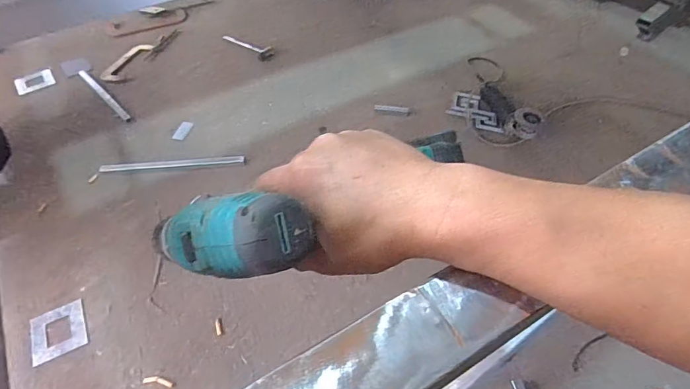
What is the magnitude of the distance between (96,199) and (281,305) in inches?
25.98

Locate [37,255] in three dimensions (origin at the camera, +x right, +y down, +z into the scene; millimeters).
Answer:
(-795, 156, 1135)

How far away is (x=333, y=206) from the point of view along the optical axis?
25.1 centimetres

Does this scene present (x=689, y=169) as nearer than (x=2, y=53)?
Yes

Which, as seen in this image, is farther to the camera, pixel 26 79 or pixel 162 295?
pixel 26 79

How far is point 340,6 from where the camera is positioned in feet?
6.991

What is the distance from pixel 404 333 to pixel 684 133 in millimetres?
269

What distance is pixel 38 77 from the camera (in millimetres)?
1693

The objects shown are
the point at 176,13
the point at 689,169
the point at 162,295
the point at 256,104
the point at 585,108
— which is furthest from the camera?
the point at 176,13

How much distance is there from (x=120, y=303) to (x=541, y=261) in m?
1.049

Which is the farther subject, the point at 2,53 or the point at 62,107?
the point at 2,53

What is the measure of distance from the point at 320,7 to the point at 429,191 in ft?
6.918

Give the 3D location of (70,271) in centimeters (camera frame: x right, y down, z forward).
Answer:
(-68.7, 19.3, 109.9)

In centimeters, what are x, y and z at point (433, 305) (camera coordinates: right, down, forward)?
(4.9, 6.1, 24.2)

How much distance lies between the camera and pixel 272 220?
0.219 m

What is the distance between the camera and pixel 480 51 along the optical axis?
5.598ft

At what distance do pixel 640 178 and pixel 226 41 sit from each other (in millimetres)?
1752

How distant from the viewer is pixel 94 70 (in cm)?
169.6

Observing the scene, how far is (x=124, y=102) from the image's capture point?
153.4cm

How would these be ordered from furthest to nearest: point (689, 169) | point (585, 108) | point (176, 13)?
1. point (176, 13)
2. point (585, 108)
3. point (689, 169)

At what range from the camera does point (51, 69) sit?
5.733 feet

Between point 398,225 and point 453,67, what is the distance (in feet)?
5.273

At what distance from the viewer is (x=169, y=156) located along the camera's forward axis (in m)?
1.370
